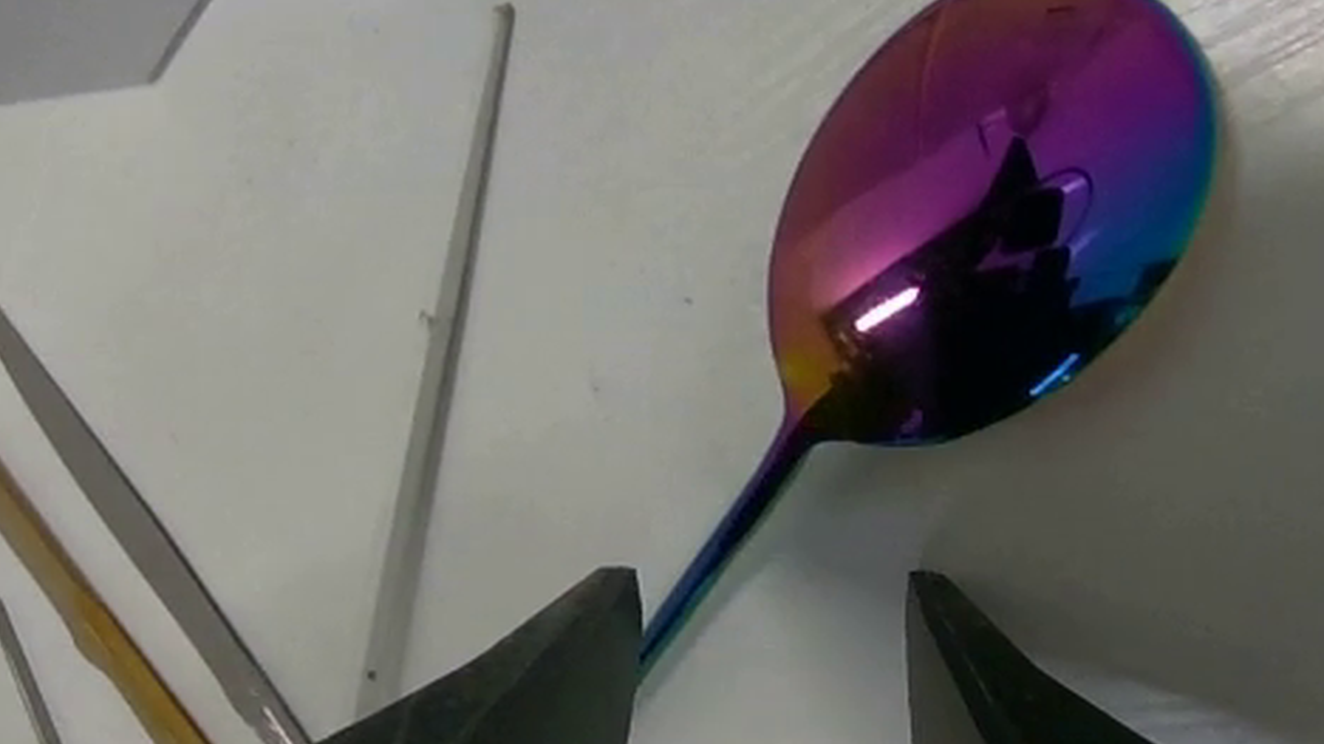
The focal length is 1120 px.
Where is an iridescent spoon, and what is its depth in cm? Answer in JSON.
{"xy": [997, 196], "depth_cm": 11.0}
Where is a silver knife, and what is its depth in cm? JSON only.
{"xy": [97, 473], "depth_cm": 27.0}
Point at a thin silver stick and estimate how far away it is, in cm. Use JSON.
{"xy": [451, 312], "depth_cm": 18.1}
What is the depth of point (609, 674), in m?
0.128
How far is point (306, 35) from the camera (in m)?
0.176
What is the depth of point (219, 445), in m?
0.237
